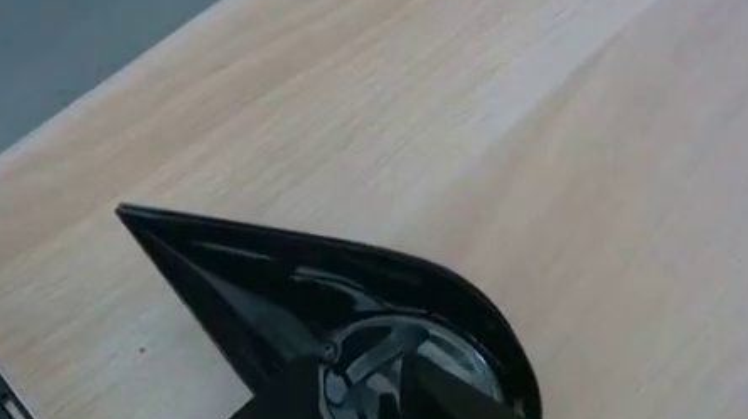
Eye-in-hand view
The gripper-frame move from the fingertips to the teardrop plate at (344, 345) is 0.4 cm left, 0.6 cm up and 0.5 cm forward.
